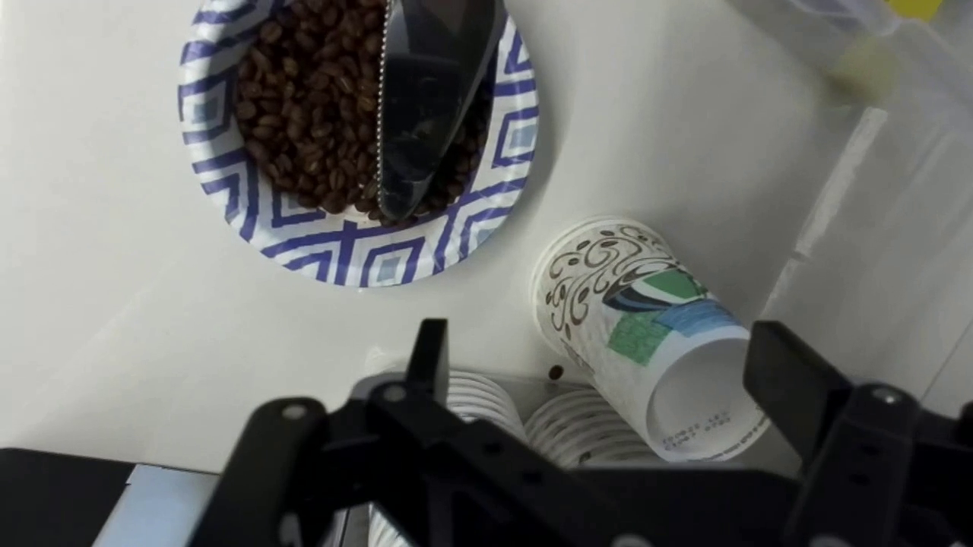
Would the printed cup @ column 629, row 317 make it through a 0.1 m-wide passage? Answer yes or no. Yes.
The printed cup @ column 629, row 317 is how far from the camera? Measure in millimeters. 235
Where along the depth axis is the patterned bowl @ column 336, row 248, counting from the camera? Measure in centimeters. 26.4
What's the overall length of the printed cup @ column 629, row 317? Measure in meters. 0.136
